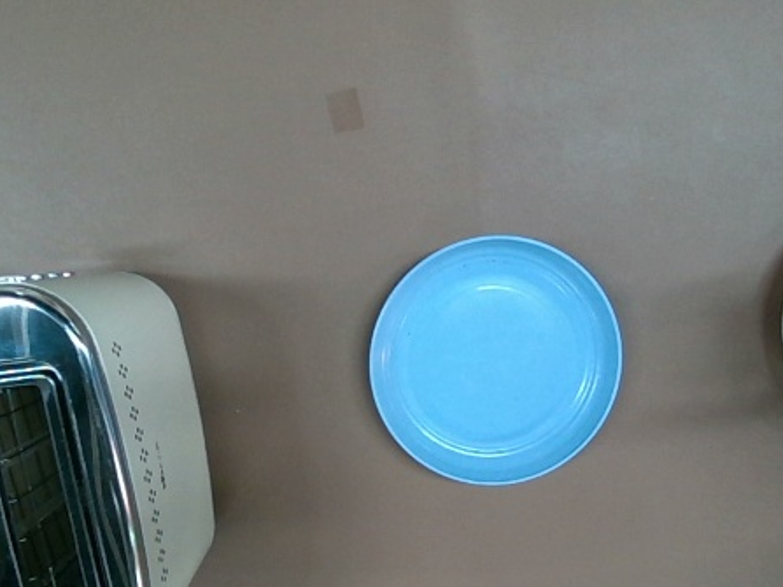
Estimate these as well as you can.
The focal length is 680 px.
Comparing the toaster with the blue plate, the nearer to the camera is the toaster.
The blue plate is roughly 200 mm across.
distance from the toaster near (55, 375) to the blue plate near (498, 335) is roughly 323 mm
